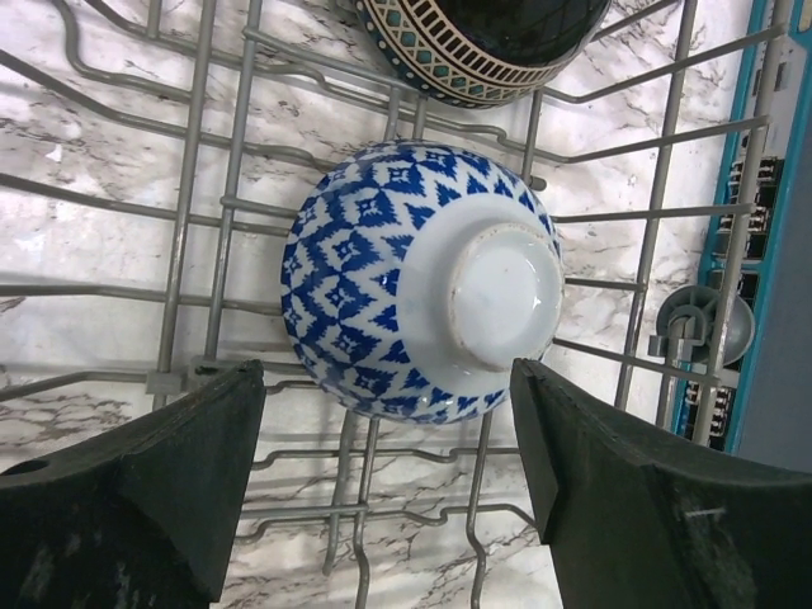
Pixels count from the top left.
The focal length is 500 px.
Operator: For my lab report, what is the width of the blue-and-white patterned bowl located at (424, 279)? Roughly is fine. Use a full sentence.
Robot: The span of the blue-and-white patterned bowl located at (424, 279) from edge to edge is 97 mm.
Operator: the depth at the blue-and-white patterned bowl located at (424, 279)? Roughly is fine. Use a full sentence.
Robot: In camera coordinates, the blue-and-white patterned bowl located at (424, 279) has a depth of 153 mm.
